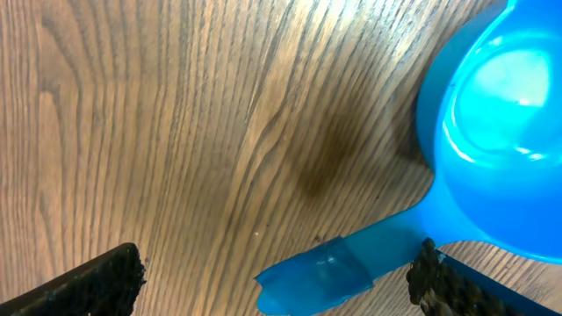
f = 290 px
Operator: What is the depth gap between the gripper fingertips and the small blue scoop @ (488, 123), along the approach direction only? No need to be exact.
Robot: Roughly 4 cm
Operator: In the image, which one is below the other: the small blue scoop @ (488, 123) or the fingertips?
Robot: The fingertips
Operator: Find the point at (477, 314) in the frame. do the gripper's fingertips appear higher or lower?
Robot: Higher
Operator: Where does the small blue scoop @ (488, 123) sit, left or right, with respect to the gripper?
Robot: Right
